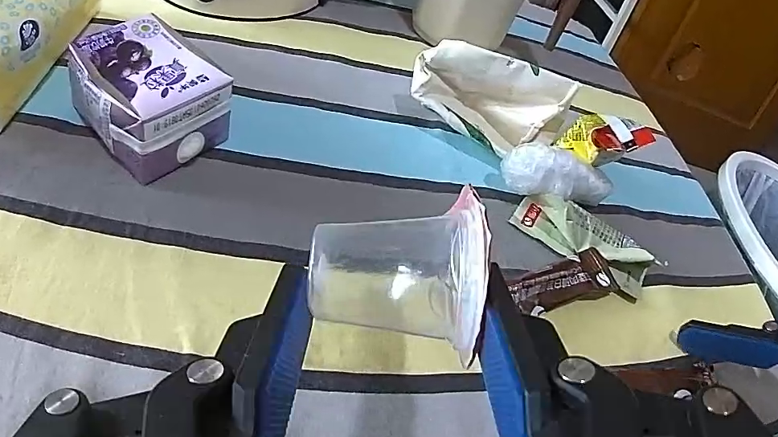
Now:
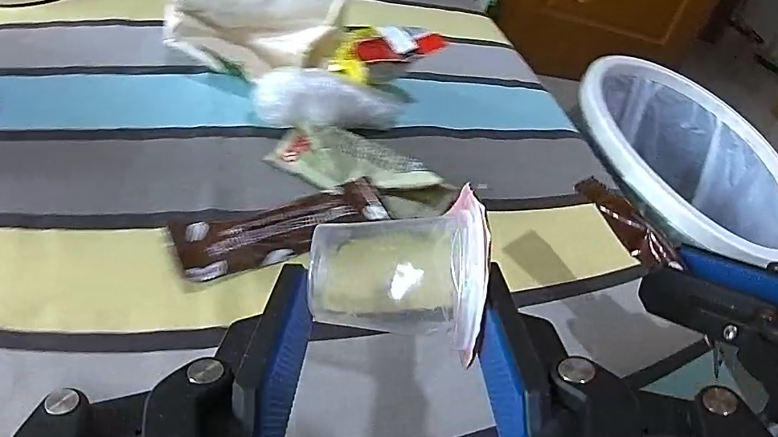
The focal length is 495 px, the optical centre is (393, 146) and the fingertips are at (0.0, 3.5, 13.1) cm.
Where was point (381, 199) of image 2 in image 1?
[605, 269]
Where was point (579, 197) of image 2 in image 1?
[739, 278]
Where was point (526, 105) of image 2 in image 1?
[685, 193]
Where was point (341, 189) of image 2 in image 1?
[578, 257]
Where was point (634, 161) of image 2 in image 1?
[762, 249]
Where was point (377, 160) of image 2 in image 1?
[600, 234]
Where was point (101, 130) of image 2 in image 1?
[348, 171]
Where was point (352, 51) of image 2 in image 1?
[586, 134]
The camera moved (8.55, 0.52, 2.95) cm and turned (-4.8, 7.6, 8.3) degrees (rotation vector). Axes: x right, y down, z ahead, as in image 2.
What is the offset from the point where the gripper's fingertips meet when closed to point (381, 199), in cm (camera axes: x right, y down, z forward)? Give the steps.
Match in image 1: (605, 269)
Lens distortion: too large to triangulate
Depth by eye ≈ 20.9 cm
Right of the camera = (x - centre x) × depth / focal length = (381 - 393) × 20.9 / 495 = -0.5 cm
Down from the camera = (y - centre y) × depth / focal length = (199 - 146) × 20.9 / 495 = 2.2 cm
Offset = (right, down, depth) - fingertips = (-0.5, 2.2, 20.9) - (0.0, 3.5, 13.1) = (-0.5, -1.3, 7.8) cm
If I closed now, would that point be between the fingertips? no
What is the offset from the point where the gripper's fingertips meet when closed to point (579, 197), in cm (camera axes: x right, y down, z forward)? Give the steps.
Match in image 1: (739, 278)
Lens distortion: too large to triangulate
Depth by eye ≈ 25.8 cm
Right of the camera ≈ 10.3 cm
Down from the camera ≈ 2.8 cm
Offset = (right, down, depth) - fingertips = (10.3, 2.8, 25.8) - (0.0, 3.5, 13.1) = (10.3, -0.7, 12.7) cm
If I closed now, would that point be between the fingertips? no
